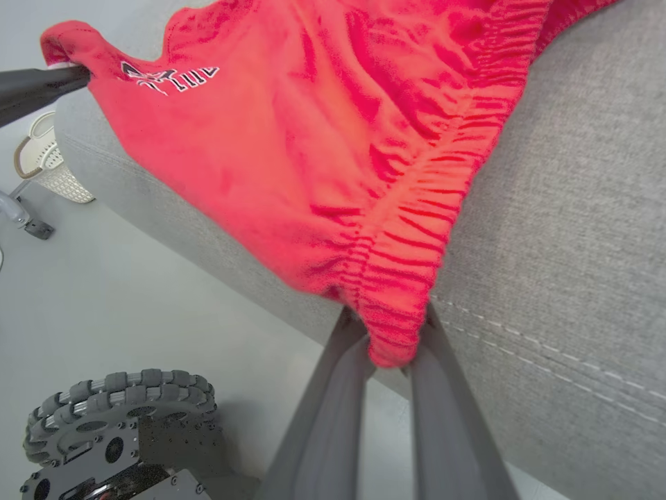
Which of these is closer to the viewer: the spot at pixel (102, 437) or the spot at pixel (641, 278)? Answer in JSON.
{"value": "spot at pixel (641, 278)"}
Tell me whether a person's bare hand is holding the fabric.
No, the fabric is held by grippers rather than a bare hand.
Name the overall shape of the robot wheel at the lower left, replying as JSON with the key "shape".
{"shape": "round"}
Compare the white basket at (49, 167) with the robot wheel at (118, 410): which one is closer to the camera? Answer in JSON.
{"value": "robot wheel"}
How much distance separates the camera from the spot at pixel (147, 112)? In centimetres, please. No need to be exact. Answer in JSON.
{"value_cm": 19}
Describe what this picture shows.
Robot grippers hold a red garment with a gathered elastic edge against a grey upholstered surface, with a robot wheel and a white basket on the pale floor below.
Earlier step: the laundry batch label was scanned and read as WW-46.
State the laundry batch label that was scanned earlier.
Batch label WW-46
